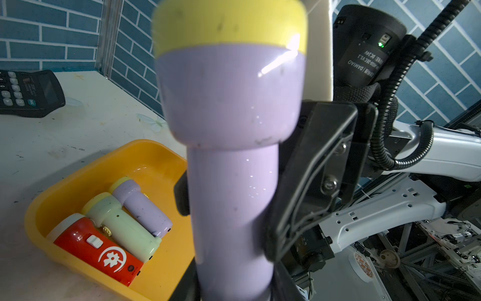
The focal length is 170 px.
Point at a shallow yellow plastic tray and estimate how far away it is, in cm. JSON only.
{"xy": [142, 160], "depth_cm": 37.2}
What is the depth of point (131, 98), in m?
0.551
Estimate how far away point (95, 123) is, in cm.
40.2
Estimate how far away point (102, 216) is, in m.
0.247
